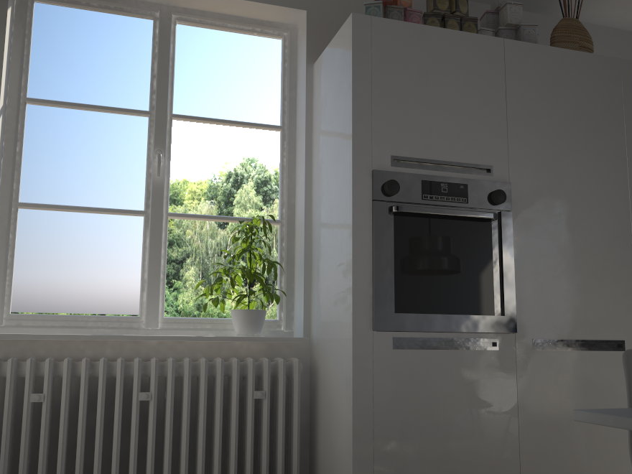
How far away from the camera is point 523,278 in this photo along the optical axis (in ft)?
8.45

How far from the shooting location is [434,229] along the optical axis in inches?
97.8

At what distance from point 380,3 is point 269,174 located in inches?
395

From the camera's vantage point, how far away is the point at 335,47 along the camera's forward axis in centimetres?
270

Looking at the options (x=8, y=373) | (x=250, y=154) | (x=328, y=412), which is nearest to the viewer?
(x=8, y=373)

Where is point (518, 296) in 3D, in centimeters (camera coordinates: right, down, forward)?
(81, 24, 255)

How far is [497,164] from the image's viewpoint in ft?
8.60

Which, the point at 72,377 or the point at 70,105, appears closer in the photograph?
the point at 72,377

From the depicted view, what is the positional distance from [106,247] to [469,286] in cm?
155

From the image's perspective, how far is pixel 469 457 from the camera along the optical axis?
238 centimetres

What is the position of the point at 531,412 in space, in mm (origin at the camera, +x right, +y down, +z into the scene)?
(841, 687, 2491)

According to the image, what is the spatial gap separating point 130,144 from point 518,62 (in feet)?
5.69

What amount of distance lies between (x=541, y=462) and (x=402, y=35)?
5.80ft

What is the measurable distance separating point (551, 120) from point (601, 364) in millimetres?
1042

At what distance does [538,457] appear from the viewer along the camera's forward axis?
247cm

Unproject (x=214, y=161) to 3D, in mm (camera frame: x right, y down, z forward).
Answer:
(-1943, -1447, 12159)

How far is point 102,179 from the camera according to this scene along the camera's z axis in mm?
2809

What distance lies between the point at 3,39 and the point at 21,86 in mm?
214

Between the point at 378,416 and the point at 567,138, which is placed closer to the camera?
the point at 378,416

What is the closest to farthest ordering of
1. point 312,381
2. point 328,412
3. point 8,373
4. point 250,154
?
point 8,373 < point 328,412 < point 312,381 < point 250,154

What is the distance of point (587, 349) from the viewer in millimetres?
2617

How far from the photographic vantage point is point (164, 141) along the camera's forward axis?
289 centimetres
